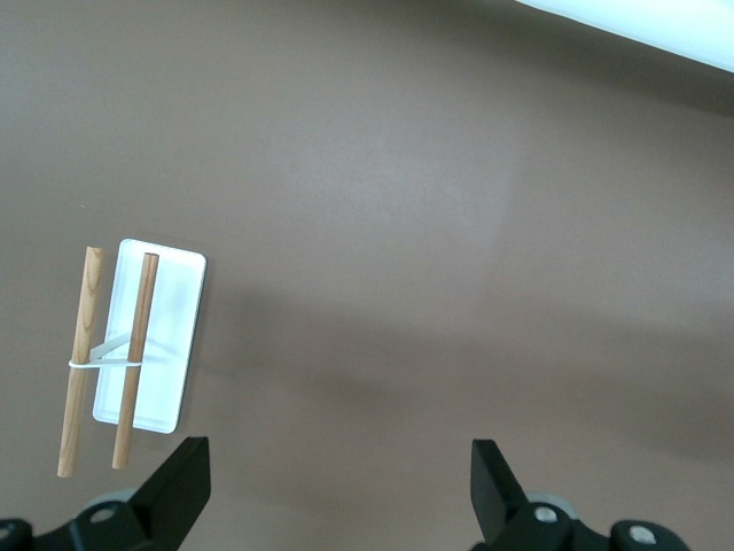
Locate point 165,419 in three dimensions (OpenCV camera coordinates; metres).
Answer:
(-0.265, 0.180, 0.570)

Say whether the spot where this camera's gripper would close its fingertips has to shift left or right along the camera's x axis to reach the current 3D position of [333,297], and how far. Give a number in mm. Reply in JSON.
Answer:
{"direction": "left", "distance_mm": 38}

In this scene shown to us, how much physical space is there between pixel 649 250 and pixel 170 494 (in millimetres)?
636

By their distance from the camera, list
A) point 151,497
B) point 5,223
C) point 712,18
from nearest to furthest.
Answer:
point 151,497, point 712,18, point 5,223

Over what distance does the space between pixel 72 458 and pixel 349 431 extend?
310mm

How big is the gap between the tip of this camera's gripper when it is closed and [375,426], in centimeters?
44.7

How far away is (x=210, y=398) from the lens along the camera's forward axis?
1.894ft

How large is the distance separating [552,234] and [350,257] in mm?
264

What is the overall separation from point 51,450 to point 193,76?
0.512 m

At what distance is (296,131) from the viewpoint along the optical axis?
1.797 ft

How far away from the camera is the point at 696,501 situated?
2.048 feet

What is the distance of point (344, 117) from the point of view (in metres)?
0.548

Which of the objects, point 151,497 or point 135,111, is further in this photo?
point 135,111

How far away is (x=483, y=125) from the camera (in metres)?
0.557

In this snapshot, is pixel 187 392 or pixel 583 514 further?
pixel 583 514

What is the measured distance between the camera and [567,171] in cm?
56.8

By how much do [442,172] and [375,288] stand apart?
169 mm

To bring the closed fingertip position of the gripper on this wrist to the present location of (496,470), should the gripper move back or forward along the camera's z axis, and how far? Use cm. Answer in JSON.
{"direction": "back", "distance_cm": 3.8}

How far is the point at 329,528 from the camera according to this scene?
0.603 meters

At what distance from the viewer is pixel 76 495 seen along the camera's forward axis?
0.582 m

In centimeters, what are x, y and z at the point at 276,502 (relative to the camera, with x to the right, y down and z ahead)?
(-12.6, 29.9, 59.6)

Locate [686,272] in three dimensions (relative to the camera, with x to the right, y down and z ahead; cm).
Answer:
(42.3, -1.0, 58.9)

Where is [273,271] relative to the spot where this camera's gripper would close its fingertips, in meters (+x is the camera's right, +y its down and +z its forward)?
(-0.113, -0.074, 0.400)

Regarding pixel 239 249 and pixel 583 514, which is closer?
pixel 239 249

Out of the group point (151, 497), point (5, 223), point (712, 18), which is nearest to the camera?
point (151, 497)

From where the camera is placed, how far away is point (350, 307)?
0.573m

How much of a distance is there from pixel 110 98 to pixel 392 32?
0.352 metres
